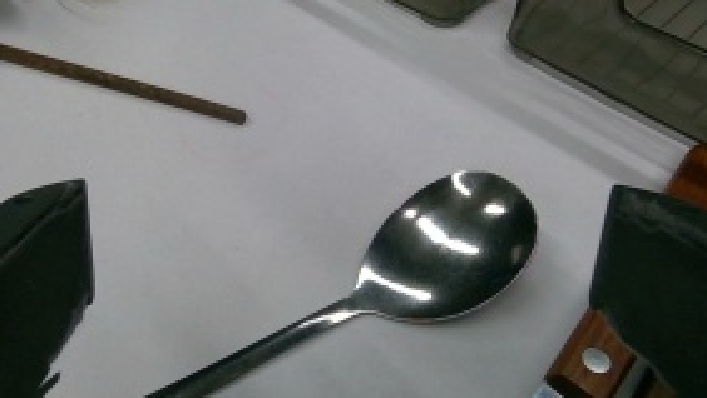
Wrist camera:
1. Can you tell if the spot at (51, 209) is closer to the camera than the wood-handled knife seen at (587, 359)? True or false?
True.
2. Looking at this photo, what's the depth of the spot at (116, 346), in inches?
5.5
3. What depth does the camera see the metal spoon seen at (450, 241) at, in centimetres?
15.0
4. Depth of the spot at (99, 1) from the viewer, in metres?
0.239
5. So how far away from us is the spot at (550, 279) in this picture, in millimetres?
160
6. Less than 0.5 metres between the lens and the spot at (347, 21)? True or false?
True.
